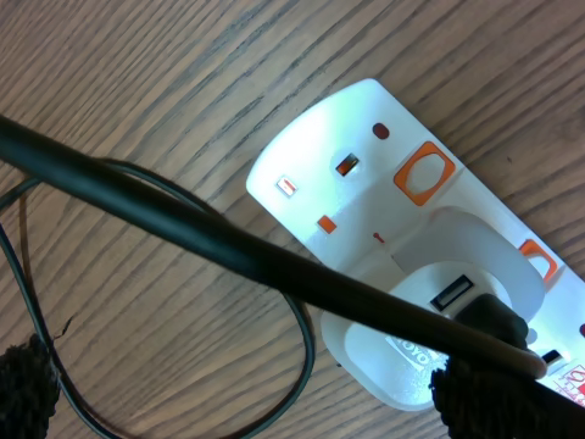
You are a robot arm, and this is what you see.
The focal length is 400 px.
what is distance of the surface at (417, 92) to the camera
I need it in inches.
Approximately 6.6 inches
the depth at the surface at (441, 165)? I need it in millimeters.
Approximately 153 millimeters
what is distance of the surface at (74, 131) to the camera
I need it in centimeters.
Approximately 18.6 centimeters
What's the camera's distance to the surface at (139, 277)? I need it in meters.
Approximately 0.202 meters
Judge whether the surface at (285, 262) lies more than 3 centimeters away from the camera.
Yes
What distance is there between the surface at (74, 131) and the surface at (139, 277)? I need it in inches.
Approximately 3.2 inches
